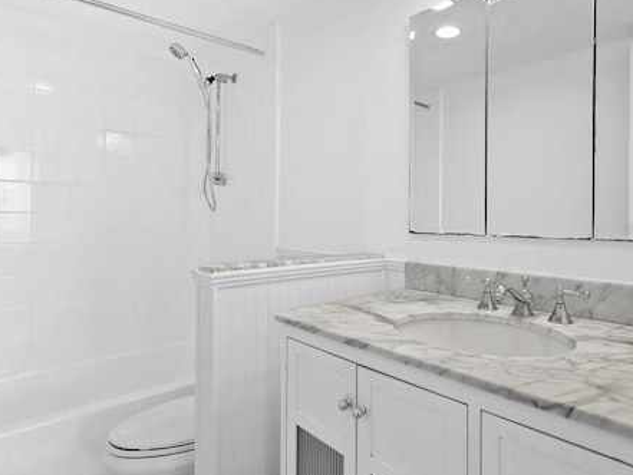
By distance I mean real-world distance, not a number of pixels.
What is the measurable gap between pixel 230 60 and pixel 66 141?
1.02 meters

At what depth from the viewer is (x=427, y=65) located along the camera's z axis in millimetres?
1582

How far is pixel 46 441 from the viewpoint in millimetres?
1957

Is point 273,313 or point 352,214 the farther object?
point 352,214

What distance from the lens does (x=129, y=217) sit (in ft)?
9.05

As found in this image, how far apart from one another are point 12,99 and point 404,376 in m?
2.47

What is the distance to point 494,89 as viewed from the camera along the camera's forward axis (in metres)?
1.38

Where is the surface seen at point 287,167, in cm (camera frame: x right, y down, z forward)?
(-14, -37, 232)

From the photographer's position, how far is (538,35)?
1.26 meters

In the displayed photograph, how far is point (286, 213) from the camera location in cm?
233

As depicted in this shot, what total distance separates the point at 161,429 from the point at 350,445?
1.02m

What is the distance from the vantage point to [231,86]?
2736mm

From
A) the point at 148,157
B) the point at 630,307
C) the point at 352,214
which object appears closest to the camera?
the point at 630,307

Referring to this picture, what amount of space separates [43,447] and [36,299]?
833 mm

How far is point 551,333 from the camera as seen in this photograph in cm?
106

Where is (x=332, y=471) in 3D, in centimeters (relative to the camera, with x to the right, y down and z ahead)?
(5, 60, 113)

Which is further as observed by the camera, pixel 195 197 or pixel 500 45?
pixel 195 197

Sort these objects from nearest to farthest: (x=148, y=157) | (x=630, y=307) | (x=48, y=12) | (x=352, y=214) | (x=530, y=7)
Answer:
1. (x=630, y=307)
2. (x=530, y=7)
3. (x=352, y=214)
4. (x=48, y=12)
5. (x=148, y=157)

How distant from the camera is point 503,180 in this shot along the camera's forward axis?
137cm

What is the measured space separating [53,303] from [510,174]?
7.89 ft

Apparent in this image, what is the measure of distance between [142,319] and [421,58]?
2.20 metres

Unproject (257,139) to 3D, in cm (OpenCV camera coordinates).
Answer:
(-32, -56, 253)

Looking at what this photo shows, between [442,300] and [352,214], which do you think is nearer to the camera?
[442,300]
